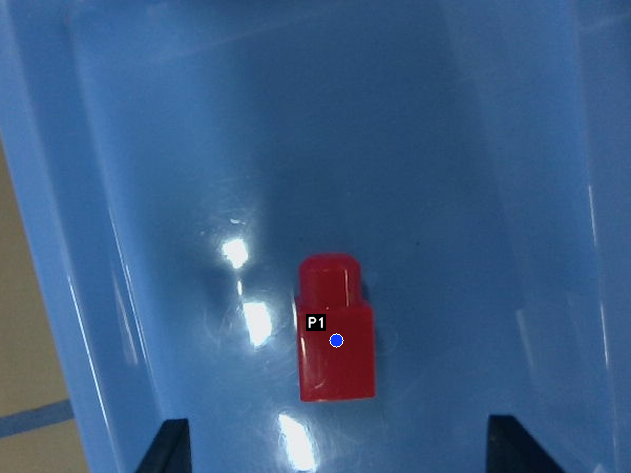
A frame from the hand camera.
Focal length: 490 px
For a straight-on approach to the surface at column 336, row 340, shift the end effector 0.003 metres right and 0.019 metres up.
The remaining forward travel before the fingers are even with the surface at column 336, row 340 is 0.037 metres.
